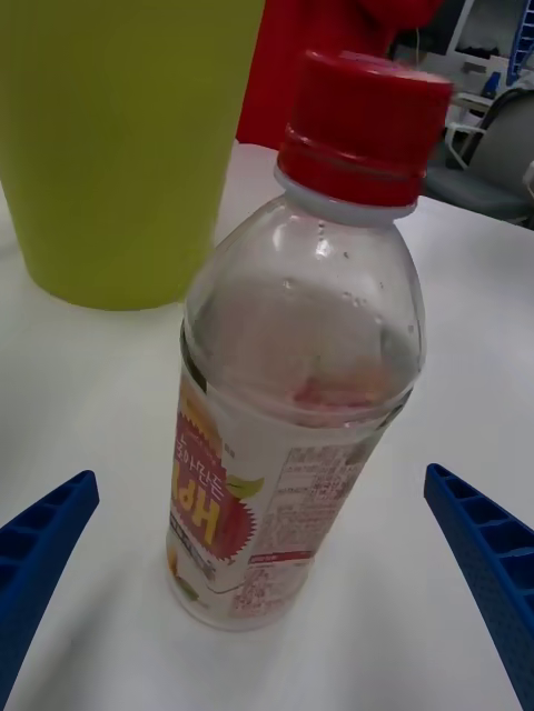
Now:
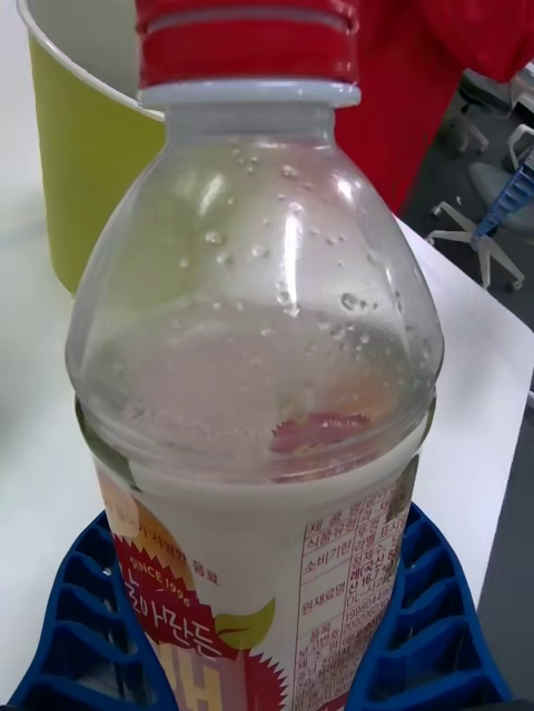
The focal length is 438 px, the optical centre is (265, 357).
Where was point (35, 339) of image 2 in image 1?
[26, 350]
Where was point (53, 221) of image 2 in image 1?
[17, 197]
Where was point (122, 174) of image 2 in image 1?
[79, 51]
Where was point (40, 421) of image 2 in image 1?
[53, 435]
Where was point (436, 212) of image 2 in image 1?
hidden
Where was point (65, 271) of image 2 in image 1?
[46, 269]
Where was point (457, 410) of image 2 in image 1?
out of view
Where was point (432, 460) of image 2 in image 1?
out of view
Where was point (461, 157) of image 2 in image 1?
hidden
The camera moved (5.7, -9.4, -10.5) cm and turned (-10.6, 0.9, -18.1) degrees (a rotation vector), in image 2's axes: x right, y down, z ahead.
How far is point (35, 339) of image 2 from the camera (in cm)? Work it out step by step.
Same point in image 1: (26, 350)
Lens distortion: small
With the camera's turn undone = (26, 350) rotated by (10.6, -0.9, 18.1) degrees = (36, 189)
Parallax in y = 189 - 339 = -150 px
Pixels from centre = 189 - 357 = -168 px
Depth = (focal length · move down - pixels from centre · move ahead) / parallax = (438 · (-9.4) - (-168) · (-10.5)) / (-150) = (-4117.2 - 1764) / (-150) = -5881.2 / (-150) = 39.2 cm
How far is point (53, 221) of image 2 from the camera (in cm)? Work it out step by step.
Same point in image 1: (17, 197)
Lens distortion: small
With the camera's turn undone = (17, 197) rotated by (10.6, -0.9, 18.1) degrees = (63, 14)
Parallax in y = 14 - 221 = -207 px
Pixels from centre = 14 - 357 = -343 px
Depth = (focal length · move down - pixels from centre · move ahead) / parallax = (438 · (-9.4) - (-343) · (-10.5)) / (-207) = (-4117.2 - 3601.5) / (-207) = -7718.7 / (-207) = 37.3 cm
